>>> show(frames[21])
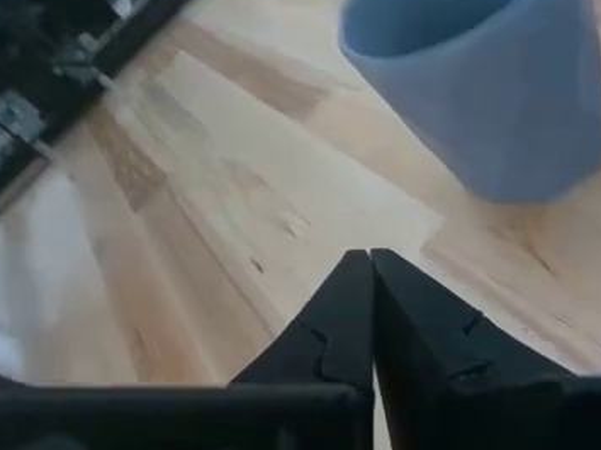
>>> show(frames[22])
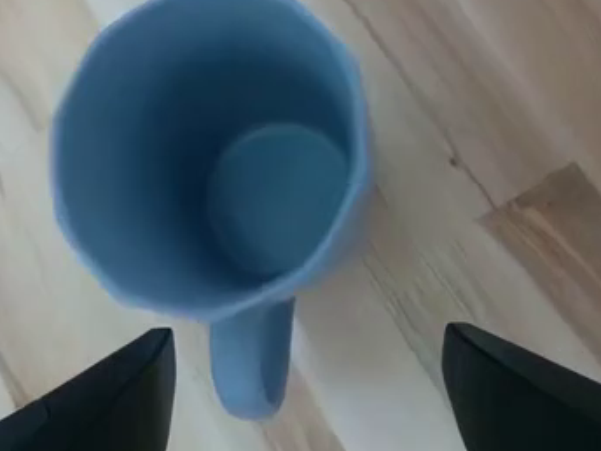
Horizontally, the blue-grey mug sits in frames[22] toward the left.
